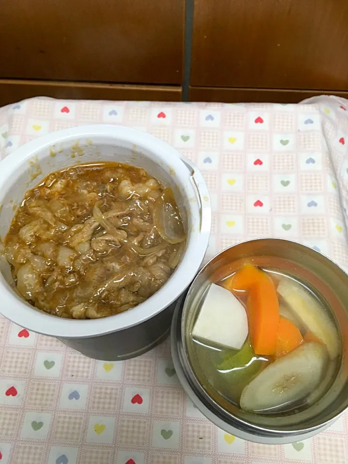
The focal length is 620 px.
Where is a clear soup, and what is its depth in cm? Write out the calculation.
Position in the image: (258, 354)
Endpoints: (197, 301), (331, 384)
Size in the image = sqrt((331 - 197)^2 + (384 - 301)^2) = 158 px
Physical size: about 8.6 cm
Distance = focal length * physical size / size in the image = 620 * 8.6 / 158 = 33.7 cm
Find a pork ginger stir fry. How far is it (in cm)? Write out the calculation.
Position in the image: (94, 241)
Endpoints: (12, 270), (177, 210)
Size in the image = sqrt((177 - 12)^2 + (270 - 210)^2) = 176 px
Physical size: about 9.6 cm
Distance = focal length * physical size / size in the image = 620 * 9.6 / 176 = 33.8 cm
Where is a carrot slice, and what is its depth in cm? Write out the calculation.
Position in the image: (263, 315)
Endpoints: (260, 271), (264, 354)
Size in the image = sqrt((264 - 260)^2 + (354 - 271)^2) = 83 px
Physical size: about 4.6 cm
Distance = focal length * physical size / size in the image = 620 * 4.6 / 83 = 34.4 cm
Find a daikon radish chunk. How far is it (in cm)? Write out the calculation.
Position in the image: (222, 319)
Endpoints: (210, 283), (230, 347)
Size in the image = sqrt((230 - 210)^2 + (347 - 283)^2) = 67 px
Physical size: about 3.7 cm
Distance = focal length * physical size / size in the image = 620 * 3.7 / 67 = 34.2 cm
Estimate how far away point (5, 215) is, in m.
0.340
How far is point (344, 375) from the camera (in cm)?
33.3
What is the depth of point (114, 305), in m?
0.325
